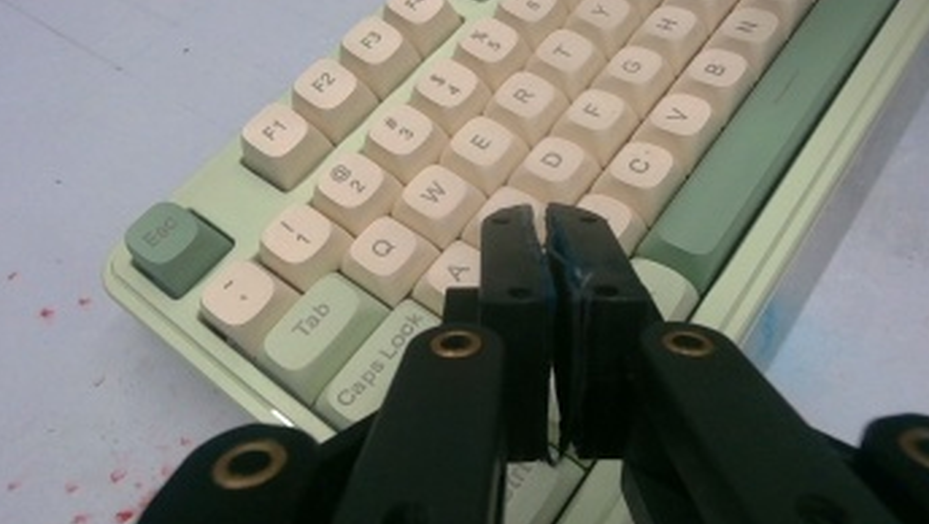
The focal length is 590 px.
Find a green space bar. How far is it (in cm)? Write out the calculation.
Position in the image: (695, 233)
Opposite edges: (748, 98), (807, 136)
Apparent size = sqrt((807 - 748)^2 + (136 - 98)^2) = 70 px
True size ≈ 1.7 cm
Distance = focal length * true size / apparent size = 590 * 1.7 / 70 = 14.3 cm
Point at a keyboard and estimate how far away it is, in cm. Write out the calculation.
Position in the image: (657, 98)
Opposite edges: (105, 270), (896, 81)
Apparent size = sqrt((896 - 105)^2 + (270 - 81)^2) = 813 px
True size ≈ 21.2 cm
Distance = focal length * true size / apparent size = 590 * 21.2 / 813 = 15.4 cm
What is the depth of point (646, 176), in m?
0.139
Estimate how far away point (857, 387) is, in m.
0.139
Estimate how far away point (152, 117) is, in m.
0.220
